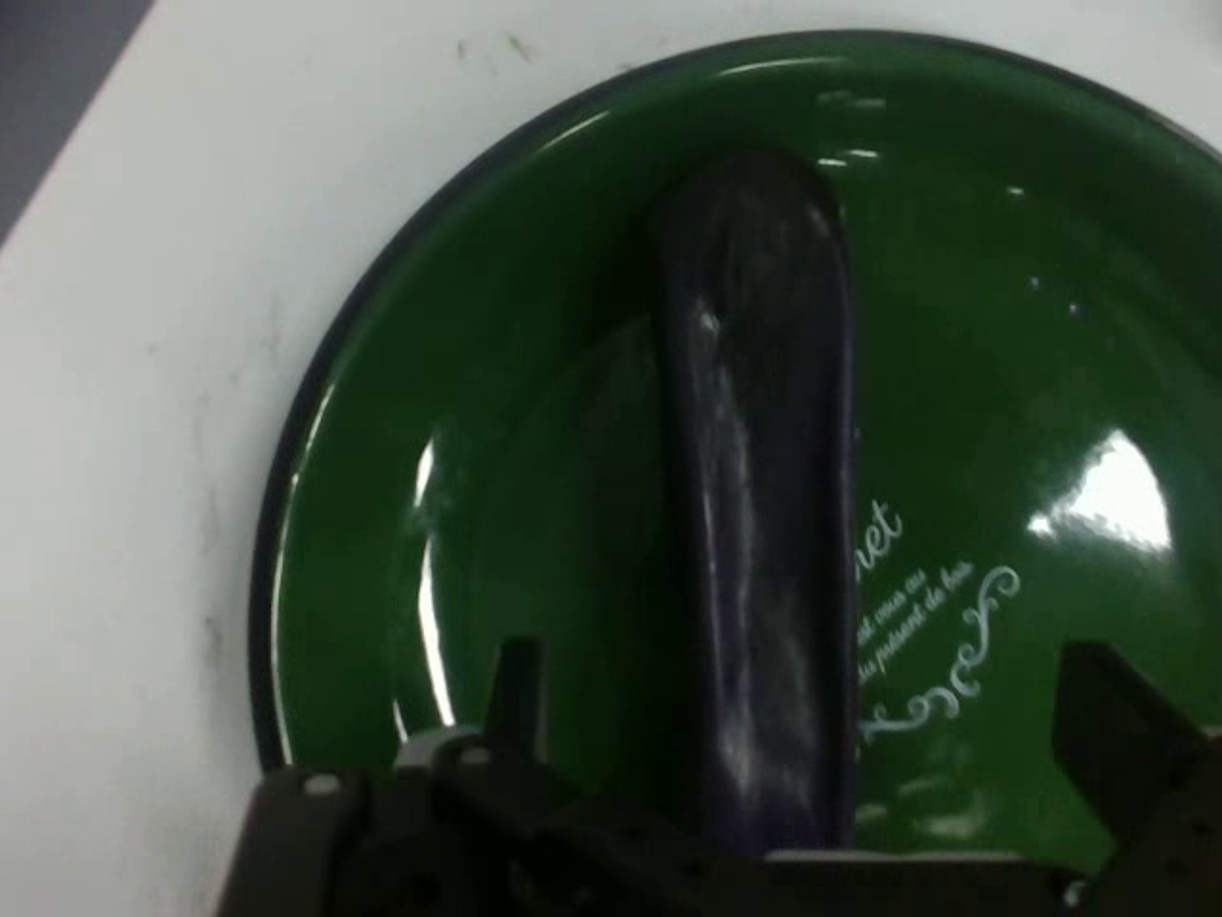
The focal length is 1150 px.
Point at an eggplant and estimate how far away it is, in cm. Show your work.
Location: (762, 497)
Opposite edges: (682, 507), (850, 493)
Span in the image = sqrt((850 - 682)**2 + (507 - 493)**2) = 169 px
Real span ~ 3.1 cm
Distance from the camera = focal length * real span / span in the image = 1150 * 3.1 / 169 = 21.1 cm
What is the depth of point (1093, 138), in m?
0.238
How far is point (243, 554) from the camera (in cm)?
25.3
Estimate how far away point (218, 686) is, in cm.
24.8
